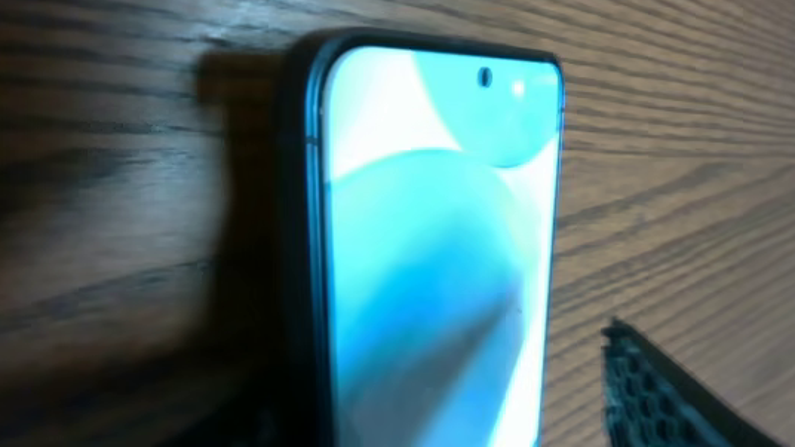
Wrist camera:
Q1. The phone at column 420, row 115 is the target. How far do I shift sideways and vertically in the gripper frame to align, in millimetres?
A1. It's 6 millimetres to the left and 45 millimetres up in the gripper's frame.

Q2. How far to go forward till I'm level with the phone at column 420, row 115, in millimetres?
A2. I'd say 10 millimetres.

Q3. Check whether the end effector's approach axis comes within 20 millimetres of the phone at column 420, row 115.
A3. no

